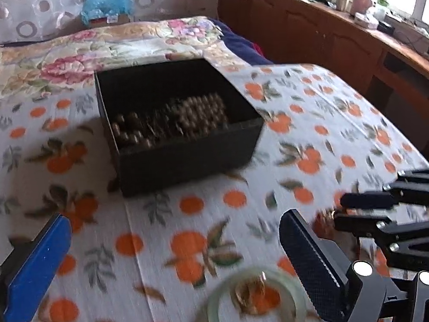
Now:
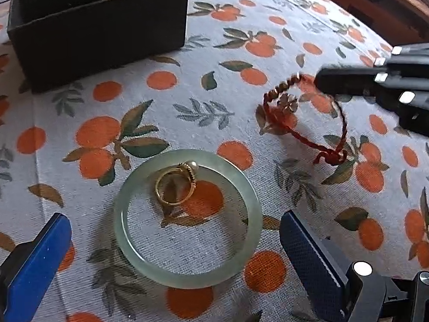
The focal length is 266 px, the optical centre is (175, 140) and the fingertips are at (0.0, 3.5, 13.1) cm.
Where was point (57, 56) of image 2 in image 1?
[153, 174]
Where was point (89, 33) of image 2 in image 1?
[183, 159]
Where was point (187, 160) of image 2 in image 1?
[258, 273]
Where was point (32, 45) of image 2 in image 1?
[132, 166]
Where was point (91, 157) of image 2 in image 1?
[185, 265]
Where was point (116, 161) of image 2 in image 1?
[205, 269]
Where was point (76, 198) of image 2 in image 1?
[175, 297]
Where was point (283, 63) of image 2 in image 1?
[326, 180]
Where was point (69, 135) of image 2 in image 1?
[163, 244]
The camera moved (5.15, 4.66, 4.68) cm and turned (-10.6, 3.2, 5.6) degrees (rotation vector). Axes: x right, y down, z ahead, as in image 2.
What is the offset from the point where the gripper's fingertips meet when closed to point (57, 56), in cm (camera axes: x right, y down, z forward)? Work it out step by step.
In image 1: (153, 174)
Lens distortion: too large to triangulate
Depth ≈ 16.0 cm
Right of the camera ≈ -8.0 cm
Down from the camera ≈ -5.6 cm
From the fingertips = (right, down, depth) - fingertips = (-8.0, -5.6, 16.0) - (0.0, 3.5, 13.1) = (-8.0, -9.1, 2.9) cm
Would the fingertips close on that exact spot? no
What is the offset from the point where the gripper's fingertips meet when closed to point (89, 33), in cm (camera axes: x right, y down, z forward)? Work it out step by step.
In image 1: (183, 159)
Lens distortion: too large to triangulate
Depth ≈ 15.9 cm
Right of the camera ≈ -5.7 cm
Down from the camera ≈ -7.1 cm
From the fingertips = (right, down, depth) - fingertips = (-5.7, -7.1, 15.9) - (0.0, 3.5, 13.1) = (-5.7, -10.6, 2.8) cm
Would the fingertips close on that exact spot? no
